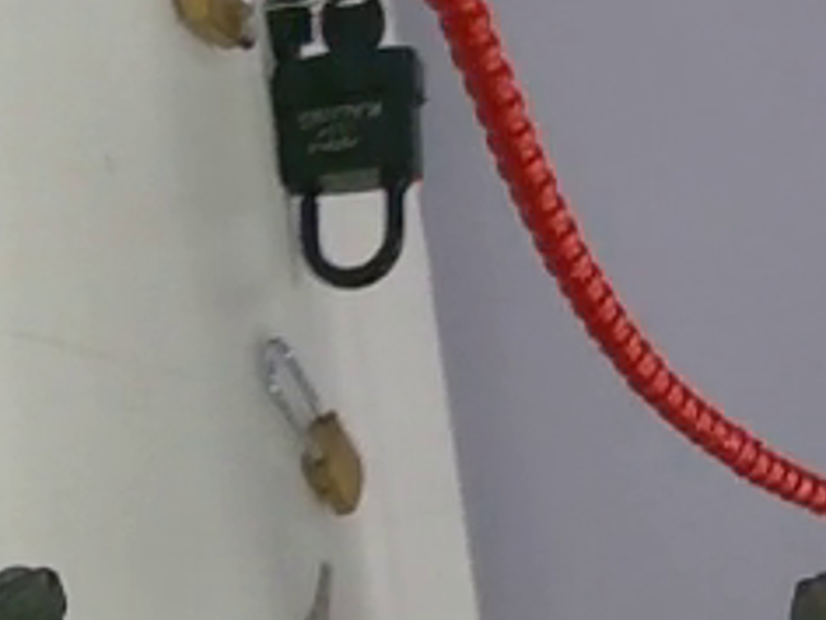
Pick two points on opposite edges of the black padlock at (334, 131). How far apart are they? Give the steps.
Real span ≈ 5.3 cm
Edge pixels: (278, 136), (418, 126)
Apparent span = sqrt((418 - 278)^2 + (136 - 126)^2) = 140 px
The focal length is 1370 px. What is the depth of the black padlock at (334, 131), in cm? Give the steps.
Depth = focal length * real span / apparent span = 1370 * 5.3 / 140 = 51.9 cm
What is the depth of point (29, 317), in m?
0.32
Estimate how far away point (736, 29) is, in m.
0.76
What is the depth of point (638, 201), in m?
0.77
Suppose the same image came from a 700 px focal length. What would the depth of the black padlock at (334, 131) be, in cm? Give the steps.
Depth = focal length * real span / apparent span = 700 * 5.3 / 140 = 26.5 cm
